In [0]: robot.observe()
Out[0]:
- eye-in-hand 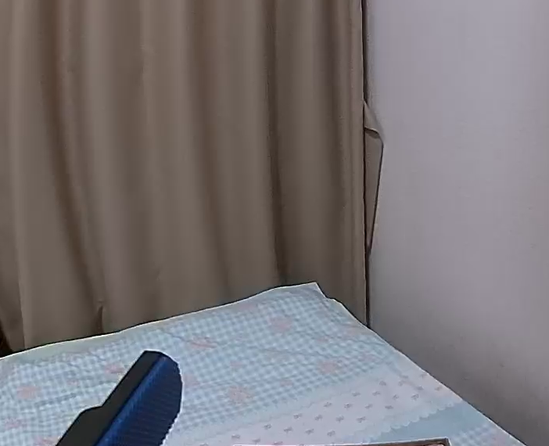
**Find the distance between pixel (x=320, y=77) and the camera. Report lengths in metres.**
About 1.088 metres.

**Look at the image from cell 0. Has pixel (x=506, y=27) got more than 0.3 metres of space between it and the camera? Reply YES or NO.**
YES.

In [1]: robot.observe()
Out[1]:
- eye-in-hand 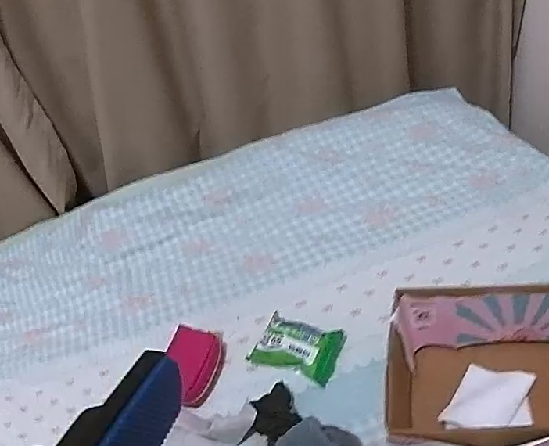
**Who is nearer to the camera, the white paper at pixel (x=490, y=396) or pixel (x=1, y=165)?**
The white paper at pixel (x=490, y=396).

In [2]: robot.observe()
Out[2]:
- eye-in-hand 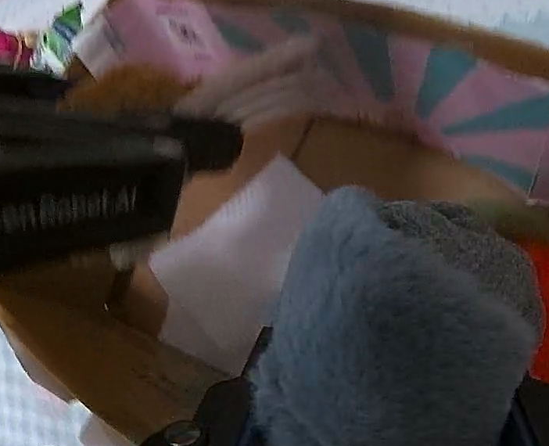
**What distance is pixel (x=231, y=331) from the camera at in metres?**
About 0.225 metres.

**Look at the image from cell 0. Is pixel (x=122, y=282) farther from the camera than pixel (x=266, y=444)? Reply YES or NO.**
YES.

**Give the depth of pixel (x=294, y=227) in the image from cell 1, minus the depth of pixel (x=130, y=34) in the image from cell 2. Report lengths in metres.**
0.510 metres.

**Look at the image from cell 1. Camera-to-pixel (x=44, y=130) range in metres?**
About 0.871 metres.

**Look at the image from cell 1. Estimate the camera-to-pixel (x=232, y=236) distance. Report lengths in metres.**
About 0.748 metres.

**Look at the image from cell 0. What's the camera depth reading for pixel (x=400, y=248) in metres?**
About 1.076 metres.

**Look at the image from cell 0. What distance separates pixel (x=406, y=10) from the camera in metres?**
About 0.901 metres.

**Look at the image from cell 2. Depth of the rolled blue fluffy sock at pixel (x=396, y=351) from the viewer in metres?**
About 0.082 metres.

